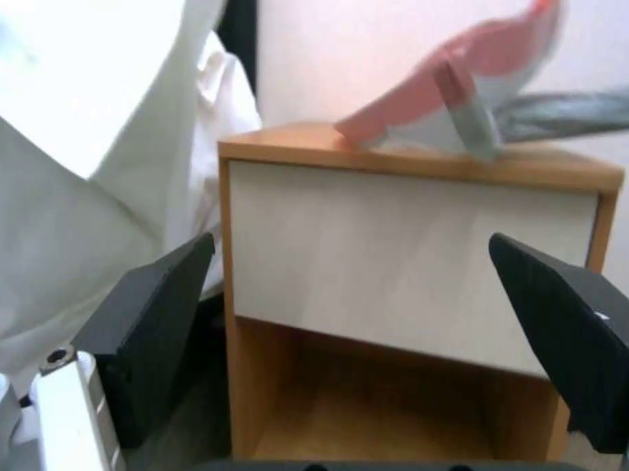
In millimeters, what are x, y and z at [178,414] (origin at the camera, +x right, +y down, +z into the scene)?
(-262, 259, 642)

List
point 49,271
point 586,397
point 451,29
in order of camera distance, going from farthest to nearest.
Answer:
1. point 451,29
2. point 49,271
3. point 586,397

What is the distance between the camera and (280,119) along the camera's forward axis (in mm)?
681

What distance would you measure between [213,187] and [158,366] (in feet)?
1.266

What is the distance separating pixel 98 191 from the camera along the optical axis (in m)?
0.219

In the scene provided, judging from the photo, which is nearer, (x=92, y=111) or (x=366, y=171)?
(x=92, y=111)

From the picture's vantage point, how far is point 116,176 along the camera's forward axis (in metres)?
0.208

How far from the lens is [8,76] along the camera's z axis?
12.5 centimetres

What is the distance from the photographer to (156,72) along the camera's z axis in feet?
0.471

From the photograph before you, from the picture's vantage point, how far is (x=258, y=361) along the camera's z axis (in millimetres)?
488

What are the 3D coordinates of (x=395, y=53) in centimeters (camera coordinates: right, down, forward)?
(14.7, -24.6, 59.7)

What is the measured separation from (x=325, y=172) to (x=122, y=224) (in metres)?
0.181

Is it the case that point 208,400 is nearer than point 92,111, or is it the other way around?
point 92,111

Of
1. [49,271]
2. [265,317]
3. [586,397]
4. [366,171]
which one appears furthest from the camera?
[265,317]

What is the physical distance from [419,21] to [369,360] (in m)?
0.494

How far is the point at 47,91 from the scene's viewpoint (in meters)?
0.128

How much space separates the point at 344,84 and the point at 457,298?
1.346ft

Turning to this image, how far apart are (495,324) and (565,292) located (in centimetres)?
27.1

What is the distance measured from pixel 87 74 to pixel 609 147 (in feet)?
2.314

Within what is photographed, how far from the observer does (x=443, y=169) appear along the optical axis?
0.961 feet

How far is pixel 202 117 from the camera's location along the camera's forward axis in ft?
1.525

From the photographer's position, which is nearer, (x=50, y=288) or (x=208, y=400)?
(x=50, y=288)

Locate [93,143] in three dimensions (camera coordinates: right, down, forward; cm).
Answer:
(-8.7, -2.7, 13.1)
